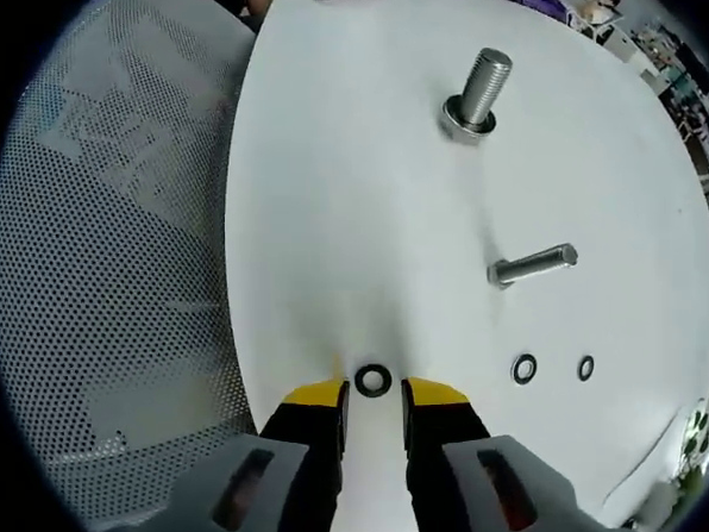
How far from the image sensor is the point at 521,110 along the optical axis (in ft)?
0.49

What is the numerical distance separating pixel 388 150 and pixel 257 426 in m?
0.19

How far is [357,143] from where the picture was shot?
0.15 metres

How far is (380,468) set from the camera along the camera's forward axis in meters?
0.12

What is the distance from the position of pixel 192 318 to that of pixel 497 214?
209 mm

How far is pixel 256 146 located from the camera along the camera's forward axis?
0.15 meters

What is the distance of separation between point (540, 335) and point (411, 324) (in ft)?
0.29

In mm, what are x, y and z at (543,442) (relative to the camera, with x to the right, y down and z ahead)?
(136, 129, 109)

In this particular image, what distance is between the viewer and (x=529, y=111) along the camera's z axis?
14.9 centimetres

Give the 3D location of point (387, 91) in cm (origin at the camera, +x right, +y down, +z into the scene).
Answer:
(2.3, -13.3, 15.6)

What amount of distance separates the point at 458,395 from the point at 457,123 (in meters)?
0.15

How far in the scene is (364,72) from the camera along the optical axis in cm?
16.1

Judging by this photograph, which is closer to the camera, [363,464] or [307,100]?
[363,464]

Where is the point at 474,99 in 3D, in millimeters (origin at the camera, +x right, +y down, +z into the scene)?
(67, -96, 108)

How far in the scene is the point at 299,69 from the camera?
16.6 centimetres

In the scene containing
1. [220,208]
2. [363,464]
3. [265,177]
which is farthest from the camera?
[220,208]

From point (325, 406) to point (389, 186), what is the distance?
0.393ft

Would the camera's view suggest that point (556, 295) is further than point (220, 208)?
No

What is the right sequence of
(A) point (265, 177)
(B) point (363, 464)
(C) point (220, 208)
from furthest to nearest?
1. (C) point (220, 208)
2. (A) point (265, 177)
3. (B) point (363, 464)

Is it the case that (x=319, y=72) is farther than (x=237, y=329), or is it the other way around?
(x=319, y=72)

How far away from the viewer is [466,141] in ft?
0.48

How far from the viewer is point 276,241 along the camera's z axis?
0.14m

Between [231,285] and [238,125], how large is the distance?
123 mm
